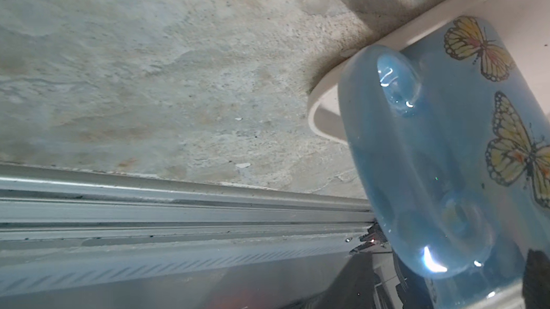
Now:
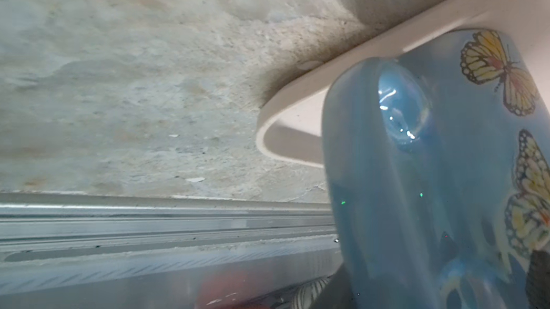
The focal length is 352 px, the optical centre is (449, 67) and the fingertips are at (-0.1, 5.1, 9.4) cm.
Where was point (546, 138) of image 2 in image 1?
[519, 98]
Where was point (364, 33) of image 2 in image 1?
[392, 24]
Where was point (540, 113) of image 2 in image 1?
[514, 79]
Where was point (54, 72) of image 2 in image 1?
[175, 60]
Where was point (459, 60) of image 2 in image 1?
[443, 43]
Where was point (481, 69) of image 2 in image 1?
[461, 47]
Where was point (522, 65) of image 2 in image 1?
[498, 44]
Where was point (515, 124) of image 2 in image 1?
[491, 88]
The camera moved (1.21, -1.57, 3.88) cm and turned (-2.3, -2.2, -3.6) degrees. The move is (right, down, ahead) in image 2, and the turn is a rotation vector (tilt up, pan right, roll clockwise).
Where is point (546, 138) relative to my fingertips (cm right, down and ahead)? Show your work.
In image 1: (519, 98)
Lens distortion: small
Without the rotation = (519, 98) rotated by (2.3, 2.2, 3.6) degrees = (531, 89)
Disparity in y = 89 − 138 = -49 px
Pixels from centre = 89 − 67 = 22 px
Depth = (focal length × move down − pixels from centre × move ahead) / disparity = (352 × (-1.57) − 22 × 3.88) / (-49) = (-552.64 − 85.36) / (-49) = -638 / (-49) = 13.0 cm
Right of the camera ≈ 3.6 cm
Down from the camera ≈ 2.4 cm
Offset = (right, down, depth) − fingertips = (3.6, 2.4, 13.0) − (-0.1, 5.1, 9.4) = (3.7, -2.7, 3.6) cm
Between the fingers? no
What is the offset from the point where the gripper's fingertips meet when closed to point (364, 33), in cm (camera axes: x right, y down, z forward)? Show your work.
In image 1: (392, 24)
Lens distortion: small
Without the rotation = (392, 24) rotated by (2.3, 2.2, 3.6) degrees = (409, 7)
Disparity in x = 409 − 364 = 45 px
Pixels from centre = 409 − 449 = -40 px
Depth = (focal length × move right − pixels from centre × move ahead) / disparity = (352 × 1.21 − (-40) × 3.88) / 45 = (425.92 − (-155.2)) / 45 = 581.12 / 45 = 12.9 cm
Right of the camera = (x − centre x) × depth / focal length = (364 − 449) × 12.9 / 352 = -3.1 cm
Down from the camera = (y − centre y) × depth / focal length = (33 − 67) × 12.9 / 352 = -1.2 cm
Offset = (right, down, depth) − fingertips = (-3.1, -1.2, 12.9) − (-0.1, 5.1, 9.4) = (-3.0, -6.3, 3.5) cm
Between the fingers? no
